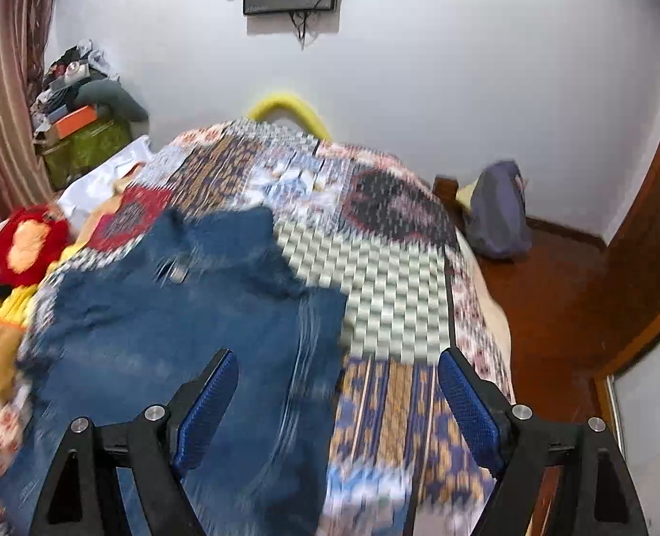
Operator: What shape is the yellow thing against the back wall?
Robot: a curved arch
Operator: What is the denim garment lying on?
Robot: the bed
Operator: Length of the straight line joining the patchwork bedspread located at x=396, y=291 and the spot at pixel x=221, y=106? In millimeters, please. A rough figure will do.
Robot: 1374 millimeters
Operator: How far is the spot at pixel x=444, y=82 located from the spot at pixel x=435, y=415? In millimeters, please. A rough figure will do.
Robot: My estimate is 1281 millimeters.
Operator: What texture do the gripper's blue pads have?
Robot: a fine grid of small bumps
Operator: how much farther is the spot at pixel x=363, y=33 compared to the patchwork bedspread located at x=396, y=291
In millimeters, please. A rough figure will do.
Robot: 554 millimeters behind.
